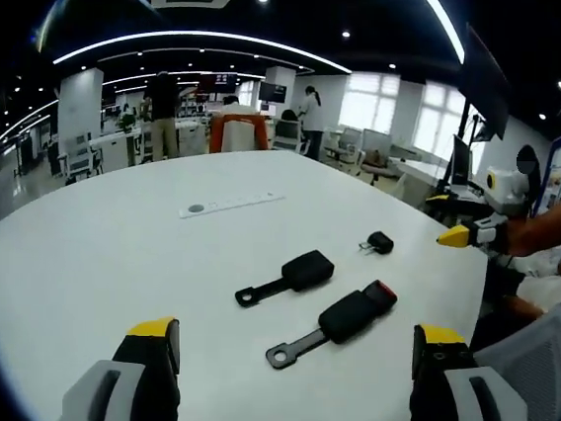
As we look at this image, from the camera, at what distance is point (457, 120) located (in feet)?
9.965

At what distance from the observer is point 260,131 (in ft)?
8.382

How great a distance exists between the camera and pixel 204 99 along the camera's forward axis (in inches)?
126.64

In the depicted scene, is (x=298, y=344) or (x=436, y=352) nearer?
(x=436, y=352)

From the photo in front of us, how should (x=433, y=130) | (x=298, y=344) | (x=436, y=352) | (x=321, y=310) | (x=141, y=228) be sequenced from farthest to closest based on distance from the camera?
1. (x=433, y=130)
2. (x=141, y=228)
3. (x=321, y=310)
4. (x=298, y=344)
5. (x=436, y=352)

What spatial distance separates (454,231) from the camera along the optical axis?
0.729ft

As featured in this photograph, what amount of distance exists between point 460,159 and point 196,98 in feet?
12.585

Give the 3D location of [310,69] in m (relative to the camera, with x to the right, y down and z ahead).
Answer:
(0.892, -4.612, 5.678)

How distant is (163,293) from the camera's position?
0.256 meters

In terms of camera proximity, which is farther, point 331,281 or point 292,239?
point 292,239

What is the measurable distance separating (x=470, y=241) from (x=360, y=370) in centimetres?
24.1

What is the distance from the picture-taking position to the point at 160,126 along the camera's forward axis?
223.5 cm

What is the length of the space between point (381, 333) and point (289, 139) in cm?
349.1

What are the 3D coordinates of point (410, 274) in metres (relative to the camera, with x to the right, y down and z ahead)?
(0.265, 0.126, 0.356)

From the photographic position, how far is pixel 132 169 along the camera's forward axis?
76.5cm

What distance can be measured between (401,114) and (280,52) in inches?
145.86

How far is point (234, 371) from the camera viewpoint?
175 millimetres

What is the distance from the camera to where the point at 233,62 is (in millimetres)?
5626

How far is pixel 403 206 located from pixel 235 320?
74.3 centimetres

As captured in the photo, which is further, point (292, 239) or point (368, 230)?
point (368, 230)

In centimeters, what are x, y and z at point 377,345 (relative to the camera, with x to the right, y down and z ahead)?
(12.8, 17.7, 21.4)

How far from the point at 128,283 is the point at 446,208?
542 mm

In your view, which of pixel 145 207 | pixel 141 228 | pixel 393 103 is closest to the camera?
pixel 141 228
